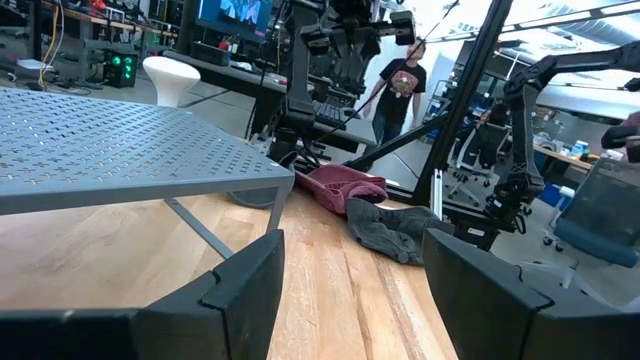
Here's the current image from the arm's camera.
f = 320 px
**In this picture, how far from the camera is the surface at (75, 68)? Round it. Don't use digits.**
one hundred sixty-seven inches

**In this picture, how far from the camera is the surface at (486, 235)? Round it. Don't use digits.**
thirty-four inches

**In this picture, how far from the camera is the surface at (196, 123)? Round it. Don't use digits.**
fifteen inches

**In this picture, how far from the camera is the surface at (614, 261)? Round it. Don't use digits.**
ninety-nine inches

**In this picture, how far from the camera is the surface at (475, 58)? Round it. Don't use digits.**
twenty-eight inches

